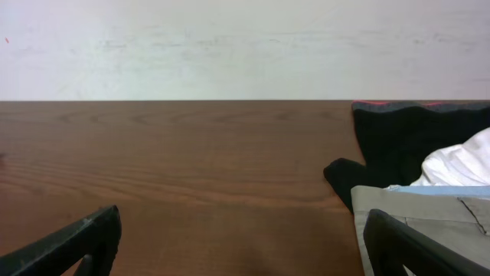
Give the lateral move that would center the gripper on the khaki shorts at [436, 211]. Use centimeters. Number only. Positive means right.
Answer:
22.3
Would lining up on the white shirt at [459, 164] mean heading right? Answer yes or no.
Answer:
Yes.
Please tell me the depth of the black garment at [398, 142] as seen from the camera. Use centimeters. Number only.
Answer:
40.8
I need to line up with the black garment at [398, 142]. How far sideways (centimeters)? Number only. Positive means right.
Answer:
25.5
From the camera, how far is the khaki shorts at [436, 211] (centimeters)? Number only.
Answer:
28.4
